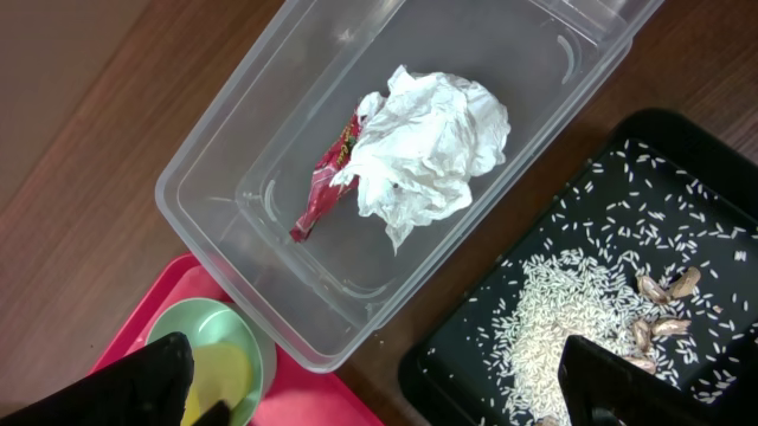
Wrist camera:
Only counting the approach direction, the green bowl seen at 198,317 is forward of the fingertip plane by 0.20 m.
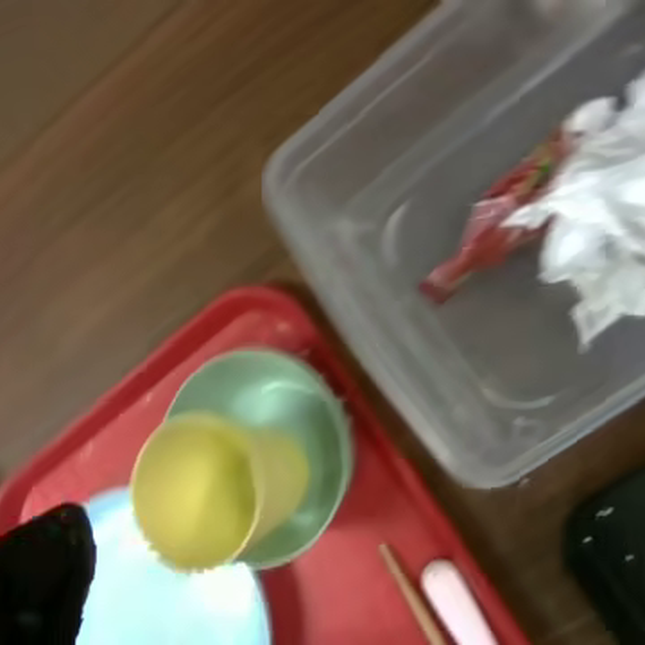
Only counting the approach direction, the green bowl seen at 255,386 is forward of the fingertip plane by 0.23 m.
